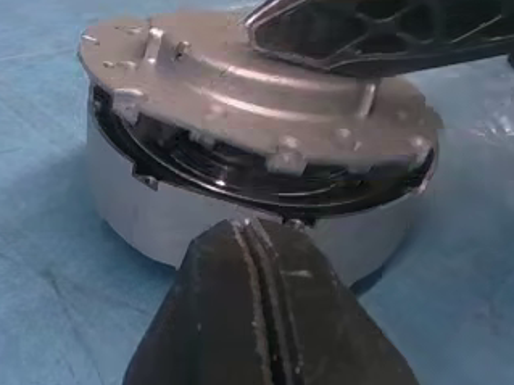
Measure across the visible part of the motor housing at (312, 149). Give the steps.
Real span ≈ 8.9 cm
Edge pixels: (85, 124), (436, 163)
Span in pixels = √((436 − 85)² + (163 − 124)²) = 353 px
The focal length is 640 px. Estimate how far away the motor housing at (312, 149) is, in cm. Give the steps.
Distance from the camera = focal length × real span ÷ span in pixels = 640 × 8.9 ÷ 353 = 16.1 cm
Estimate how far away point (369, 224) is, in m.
0.15
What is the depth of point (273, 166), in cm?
14.0
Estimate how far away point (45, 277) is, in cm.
16.0
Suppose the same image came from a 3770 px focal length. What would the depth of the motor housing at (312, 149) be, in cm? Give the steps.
Distance from the camera = focal length × real span ÷ span in pixels = 3770 × 8.9 ÷ 353 = 95.1 cm
